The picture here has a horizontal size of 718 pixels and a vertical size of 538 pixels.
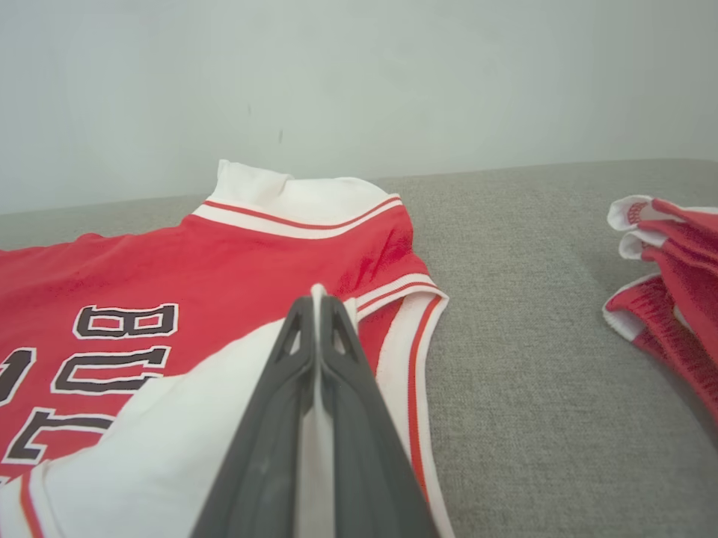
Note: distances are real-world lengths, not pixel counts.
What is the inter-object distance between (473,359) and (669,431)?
0.071 m

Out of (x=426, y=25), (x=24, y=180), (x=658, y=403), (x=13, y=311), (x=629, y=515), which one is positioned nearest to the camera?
(x=629, y=515)

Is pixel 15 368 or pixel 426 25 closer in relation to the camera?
pixel 15 368

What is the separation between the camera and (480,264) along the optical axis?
0.206 m

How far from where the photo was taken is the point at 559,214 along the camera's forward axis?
243mm

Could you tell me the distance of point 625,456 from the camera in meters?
0.131

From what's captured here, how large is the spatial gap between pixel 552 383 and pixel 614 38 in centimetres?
37.7

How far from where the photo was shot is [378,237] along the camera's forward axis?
0.197 meters

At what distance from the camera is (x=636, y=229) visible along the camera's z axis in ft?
0.533

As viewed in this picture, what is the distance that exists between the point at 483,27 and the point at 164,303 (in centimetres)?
38.0

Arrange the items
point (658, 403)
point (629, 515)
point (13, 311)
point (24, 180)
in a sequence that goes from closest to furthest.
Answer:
point (629, 515) < point (658, 403) < point (13, 311) < point (24, 180)

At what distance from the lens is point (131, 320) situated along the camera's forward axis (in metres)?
0.176

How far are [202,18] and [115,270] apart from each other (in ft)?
1.012

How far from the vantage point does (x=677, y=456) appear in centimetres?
13.0

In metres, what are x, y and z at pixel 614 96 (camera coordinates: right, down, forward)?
(0.263, -0.179, 0.392)

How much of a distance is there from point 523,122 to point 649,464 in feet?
1.231

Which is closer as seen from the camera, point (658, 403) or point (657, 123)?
point (658, 403)

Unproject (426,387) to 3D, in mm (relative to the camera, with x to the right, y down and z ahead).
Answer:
(27, 48, 152)

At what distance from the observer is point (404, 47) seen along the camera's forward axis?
1.230 feet

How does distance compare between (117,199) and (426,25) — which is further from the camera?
(117,199)

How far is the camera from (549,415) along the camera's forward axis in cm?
14.3

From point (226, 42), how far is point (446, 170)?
0.941ft

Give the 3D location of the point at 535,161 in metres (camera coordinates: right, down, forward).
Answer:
(0.203, -0.126, 0.442)
